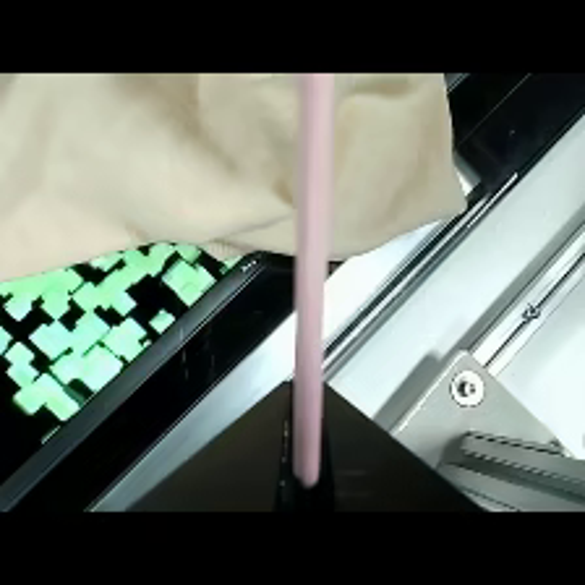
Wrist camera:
viewer distance to pixel <447, 225> (metres): 0.355
viewer distance to pixel <463, 411> (metres): 0.318
viewer distance to pixel <121, 317> (metres): 0.320
viewer distance to pixel <510, 309> (metres): 0.351
viewer distance to pixel <191, 411> (metres): 0.328
viewer distance to pixel <163, 440> (metres): 0.325
